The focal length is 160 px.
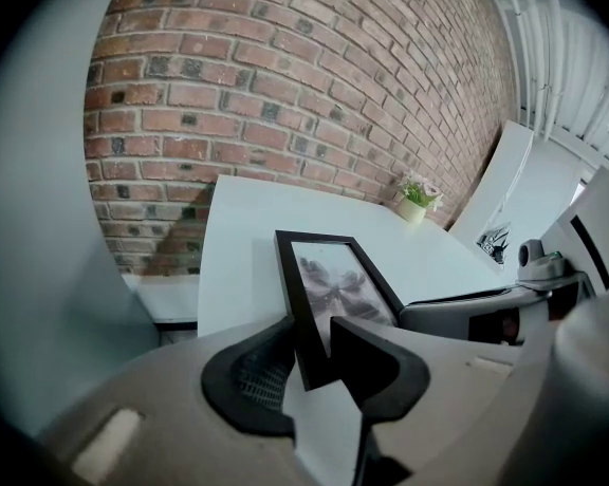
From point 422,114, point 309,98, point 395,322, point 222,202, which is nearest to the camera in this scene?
point 395,322

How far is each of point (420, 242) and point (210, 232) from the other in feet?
1.729

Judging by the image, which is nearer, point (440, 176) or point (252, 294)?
point (252, 294)

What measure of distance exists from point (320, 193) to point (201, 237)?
0.389 meters

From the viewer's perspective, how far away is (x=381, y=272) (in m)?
0.229

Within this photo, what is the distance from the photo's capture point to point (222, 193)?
271 mm

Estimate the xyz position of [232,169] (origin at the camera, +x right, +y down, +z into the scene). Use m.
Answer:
(-0.184, -0.185, 0.364)

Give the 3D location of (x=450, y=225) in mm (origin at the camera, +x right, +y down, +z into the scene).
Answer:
(1506, -177, 1279)

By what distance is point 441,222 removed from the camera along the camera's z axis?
3.625 ft

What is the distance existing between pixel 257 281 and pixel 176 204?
388 millimetres

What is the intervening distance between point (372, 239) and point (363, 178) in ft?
1.055

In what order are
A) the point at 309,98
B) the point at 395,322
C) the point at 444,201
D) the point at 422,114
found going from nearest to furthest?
1. the point at 395,322
2. the point at 309,98
3. the point at 422,114
4. the point at 444,201

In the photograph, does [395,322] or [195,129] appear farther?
[195,129]

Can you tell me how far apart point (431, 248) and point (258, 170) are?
564 mm

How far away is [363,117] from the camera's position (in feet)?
1.251

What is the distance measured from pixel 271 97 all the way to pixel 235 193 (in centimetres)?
24.3

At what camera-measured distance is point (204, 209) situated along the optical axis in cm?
40.0

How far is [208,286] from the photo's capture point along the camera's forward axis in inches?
5.03

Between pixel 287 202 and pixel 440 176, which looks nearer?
pixel 287 202

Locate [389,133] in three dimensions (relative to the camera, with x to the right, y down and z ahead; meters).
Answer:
(0.290, -0.378, 0.441)

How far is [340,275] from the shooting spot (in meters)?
0.156

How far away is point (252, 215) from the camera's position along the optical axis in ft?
0.800

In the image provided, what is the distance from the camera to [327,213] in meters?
0.344
